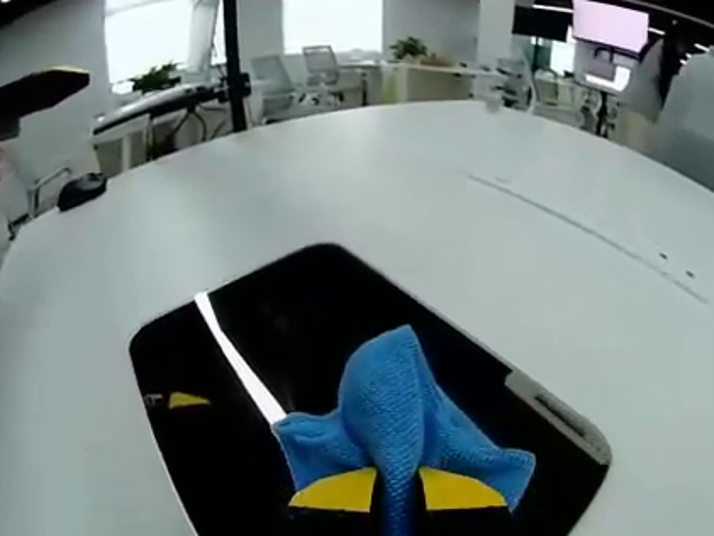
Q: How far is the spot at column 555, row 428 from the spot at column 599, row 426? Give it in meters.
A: About 0.028 meters.
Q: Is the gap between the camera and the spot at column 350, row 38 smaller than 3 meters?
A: no
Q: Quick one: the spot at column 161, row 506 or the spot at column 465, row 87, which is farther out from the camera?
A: the spot at column 465, row 87
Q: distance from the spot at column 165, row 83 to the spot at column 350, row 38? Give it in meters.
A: 3.108 meters
